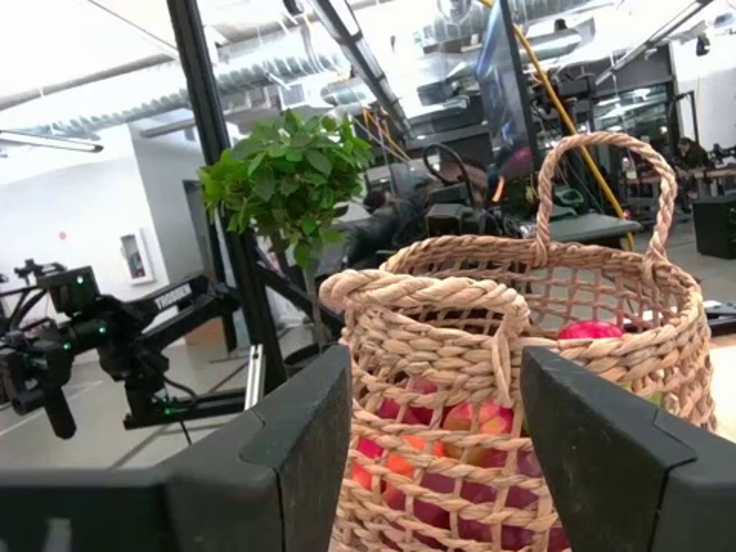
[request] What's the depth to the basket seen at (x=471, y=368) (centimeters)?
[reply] Approx. 22.1 centimeters.
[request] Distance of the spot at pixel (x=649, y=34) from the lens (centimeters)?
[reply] Approx. 498.2 centimeters.
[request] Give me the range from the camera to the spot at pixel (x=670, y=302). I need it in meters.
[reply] Approx. 0.375 meters.
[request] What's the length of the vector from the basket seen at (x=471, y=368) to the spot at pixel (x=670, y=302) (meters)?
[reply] Approx. 0.247 meters.
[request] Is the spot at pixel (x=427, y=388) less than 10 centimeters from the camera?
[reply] No.
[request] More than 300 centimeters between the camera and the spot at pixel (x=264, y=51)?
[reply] Yes.
